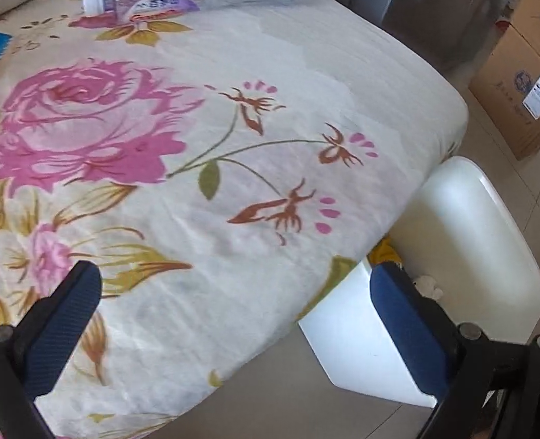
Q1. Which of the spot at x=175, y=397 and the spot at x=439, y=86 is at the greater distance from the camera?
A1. The spot at x=439, y=86 lies farther out.

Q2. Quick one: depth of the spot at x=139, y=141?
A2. The spot at x=139, y=141 sits about 18.4 centimetres away.

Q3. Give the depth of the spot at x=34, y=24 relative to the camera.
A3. The camera is 21.4 centimetres from the spot at x=34, y=24.

